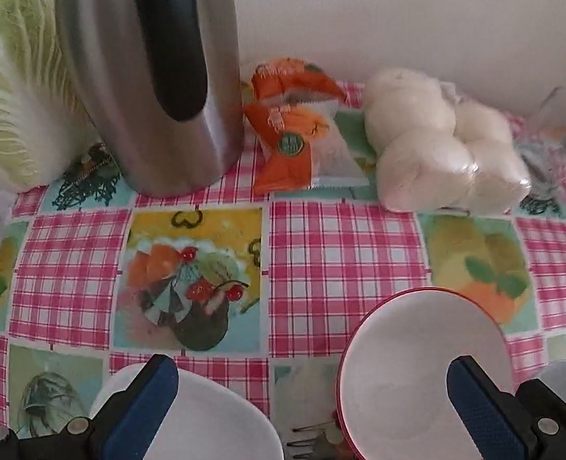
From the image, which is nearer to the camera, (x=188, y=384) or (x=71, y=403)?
(x=188, y=384)

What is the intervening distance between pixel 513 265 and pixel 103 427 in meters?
0.315

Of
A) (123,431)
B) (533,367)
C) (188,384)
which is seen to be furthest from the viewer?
(533,367)

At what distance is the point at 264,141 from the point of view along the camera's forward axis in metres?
0.252

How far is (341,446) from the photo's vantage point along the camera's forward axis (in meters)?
0.175

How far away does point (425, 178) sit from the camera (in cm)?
21.1

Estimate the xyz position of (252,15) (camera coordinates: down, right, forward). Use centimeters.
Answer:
(-24.2, -3.9, 29.7)

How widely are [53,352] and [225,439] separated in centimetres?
16.9

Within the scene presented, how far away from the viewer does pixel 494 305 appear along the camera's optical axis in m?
0.219

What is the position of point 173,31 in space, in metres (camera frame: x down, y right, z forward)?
(-0.082, -0.046, 0.106)

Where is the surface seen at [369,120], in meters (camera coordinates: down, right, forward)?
(-0.098, 0.073, 0.262)

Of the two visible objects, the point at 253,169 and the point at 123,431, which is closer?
the point at 123,431

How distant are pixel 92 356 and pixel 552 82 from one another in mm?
649

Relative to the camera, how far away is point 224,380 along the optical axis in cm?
19.6

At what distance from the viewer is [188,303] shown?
22.1 cm

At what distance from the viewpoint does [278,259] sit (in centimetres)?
23.8

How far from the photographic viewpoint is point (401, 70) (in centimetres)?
25.6

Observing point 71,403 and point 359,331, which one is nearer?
point 359,331

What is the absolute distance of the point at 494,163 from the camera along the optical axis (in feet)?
0.687

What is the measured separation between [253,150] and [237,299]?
14.1 centimetres

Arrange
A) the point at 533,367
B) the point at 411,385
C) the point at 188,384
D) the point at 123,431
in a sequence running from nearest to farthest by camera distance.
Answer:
the point at 123,431 < the point at 188,384 < the point at 411,385 < the point at 533,367

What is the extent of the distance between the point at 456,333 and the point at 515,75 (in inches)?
15.72

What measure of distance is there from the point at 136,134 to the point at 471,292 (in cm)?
28.8
